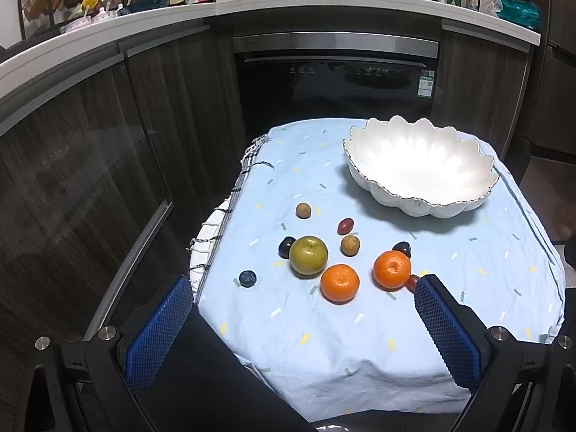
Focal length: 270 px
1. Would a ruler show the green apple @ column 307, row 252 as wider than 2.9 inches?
No.
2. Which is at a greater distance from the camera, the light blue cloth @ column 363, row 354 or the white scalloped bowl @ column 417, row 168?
white scalloped bowl
